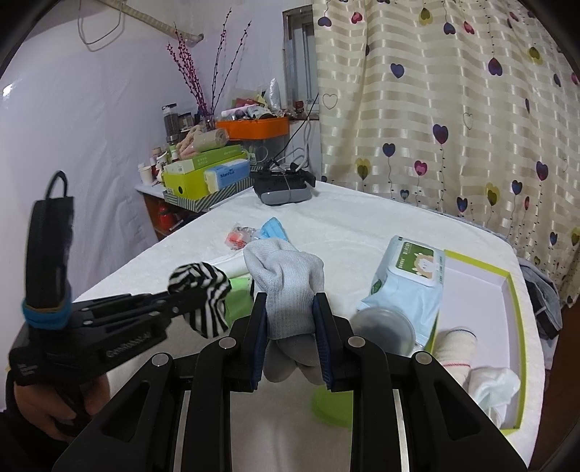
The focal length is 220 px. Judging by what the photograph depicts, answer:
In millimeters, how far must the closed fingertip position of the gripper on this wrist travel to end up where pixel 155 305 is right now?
98

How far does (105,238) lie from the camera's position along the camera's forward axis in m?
0.893

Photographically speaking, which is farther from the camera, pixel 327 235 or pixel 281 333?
pixel 327 235

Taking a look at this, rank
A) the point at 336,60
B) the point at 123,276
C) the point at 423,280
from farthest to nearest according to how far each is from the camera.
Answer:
the point at 336,60
the point at 123,276
the point at 423,280

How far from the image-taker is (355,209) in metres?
0.512

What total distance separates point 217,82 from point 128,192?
0.721 m

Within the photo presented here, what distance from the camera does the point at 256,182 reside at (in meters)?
0.556

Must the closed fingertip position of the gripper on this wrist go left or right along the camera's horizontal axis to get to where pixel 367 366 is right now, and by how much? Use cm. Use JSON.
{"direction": "right", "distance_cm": 2.5}

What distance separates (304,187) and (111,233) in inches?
41.51

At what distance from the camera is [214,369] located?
0.062 meters

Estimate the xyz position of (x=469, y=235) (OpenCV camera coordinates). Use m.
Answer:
(0.425, -0.020, 0.398)

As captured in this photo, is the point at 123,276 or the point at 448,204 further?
the point at 448,204

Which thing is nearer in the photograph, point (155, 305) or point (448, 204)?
point (155, 305)

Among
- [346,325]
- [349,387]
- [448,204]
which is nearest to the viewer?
[349,387]

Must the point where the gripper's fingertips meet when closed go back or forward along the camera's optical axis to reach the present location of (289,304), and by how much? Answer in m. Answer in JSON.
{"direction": "back", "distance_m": 0.018}

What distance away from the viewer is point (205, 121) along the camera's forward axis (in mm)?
917

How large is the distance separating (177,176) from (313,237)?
0.461m

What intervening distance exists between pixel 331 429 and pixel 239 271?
255 millimetres

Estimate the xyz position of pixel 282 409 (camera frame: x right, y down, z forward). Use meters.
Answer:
(-0.006, 0.164, 0.176)

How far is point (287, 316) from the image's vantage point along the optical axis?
11.2 centimetres

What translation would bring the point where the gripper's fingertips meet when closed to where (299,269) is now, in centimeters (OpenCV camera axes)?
(0.5, -2.2, -0.6)

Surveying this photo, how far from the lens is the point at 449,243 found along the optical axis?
14.93 inches

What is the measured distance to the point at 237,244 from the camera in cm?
38.1

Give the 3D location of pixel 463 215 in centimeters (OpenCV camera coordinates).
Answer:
(55.7, -9.0, 54.7)

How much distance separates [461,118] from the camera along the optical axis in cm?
41.6

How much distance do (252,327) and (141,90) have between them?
128.0 centimetres
